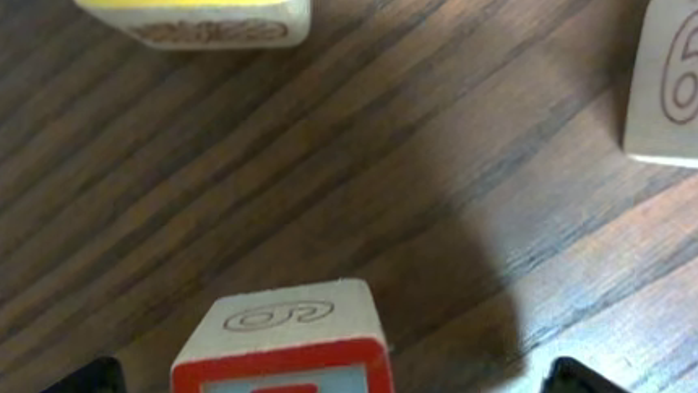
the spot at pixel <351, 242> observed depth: 10 cm
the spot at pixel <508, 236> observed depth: 10 cm
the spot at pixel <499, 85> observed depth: 10 cm
